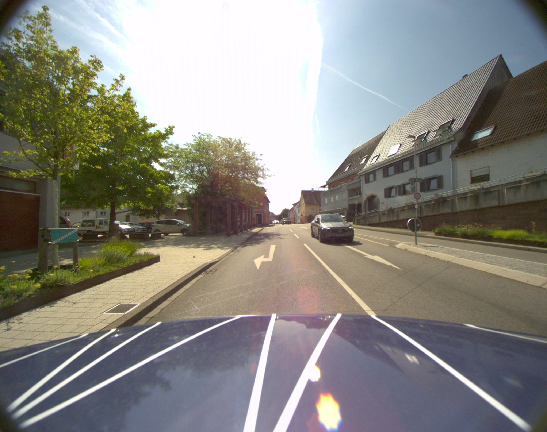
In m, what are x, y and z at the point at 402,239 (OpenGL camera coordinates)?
(7.99, -1.34, -11.95)

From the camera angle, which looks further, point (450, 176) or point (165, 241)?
point (450, 176)

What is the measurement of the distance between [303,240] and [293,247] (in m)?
2.90

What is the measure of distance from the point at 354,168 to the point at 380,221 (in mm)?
16603

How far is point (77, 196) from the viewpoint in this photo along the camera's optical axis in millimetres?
10334

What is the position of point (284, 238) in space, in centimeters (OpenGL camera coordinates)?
(74, -147, -1390)

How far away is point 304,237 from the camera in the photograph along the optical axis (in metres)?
14.2

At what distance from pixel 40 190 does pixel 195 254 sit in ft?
18.6

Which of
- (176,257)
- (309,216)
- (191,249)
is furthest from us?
(309,216)

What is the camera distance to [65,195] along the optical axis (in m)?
9.16

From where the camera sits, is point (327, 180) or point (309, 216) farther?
point (309, 216)

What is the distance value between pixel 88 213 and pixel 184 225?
40.3 meters

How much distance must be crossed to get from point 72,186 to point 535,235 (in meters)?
22.0

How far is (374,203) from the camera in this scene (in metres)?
29.0

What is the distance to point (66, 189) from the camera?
945 cm

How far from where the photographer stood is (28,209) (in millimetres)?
6480

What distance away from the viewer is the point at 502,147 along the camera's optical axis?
48.2 feet

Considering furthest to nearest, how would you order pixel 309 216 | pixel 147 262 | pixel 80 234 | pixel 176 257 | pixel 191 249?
pixel 309 216 → pixel 80 234 → pixel 191 249 → pixel 176 257 → pixel 147 262

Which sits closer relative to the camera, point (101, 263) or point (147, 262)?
point (101, 263)

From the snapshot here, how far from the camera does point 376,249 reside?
8.49 metres

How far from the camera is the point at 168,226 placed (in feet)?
56.5

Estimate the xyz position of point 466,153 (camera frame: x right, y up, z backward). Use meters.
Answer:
(16.38, 5.56, -16.44)

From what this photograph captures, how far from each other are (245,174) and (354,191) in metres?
22.4
